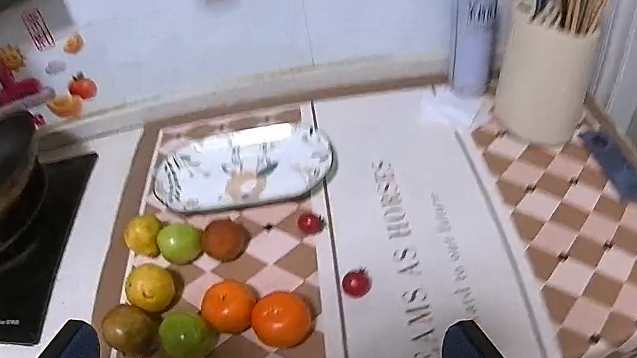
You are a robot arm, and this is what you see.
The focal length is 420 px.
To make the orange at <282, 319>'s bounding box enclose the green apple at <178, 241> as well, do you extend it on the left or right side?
left
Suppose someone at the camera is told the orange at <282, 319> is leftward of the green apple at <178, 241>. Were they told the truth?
no
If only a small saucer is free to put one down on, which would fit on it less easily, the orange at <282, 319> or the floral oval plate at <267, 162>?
the floral oval plate
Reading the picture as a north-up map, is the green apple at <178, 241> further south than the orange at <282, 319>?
no
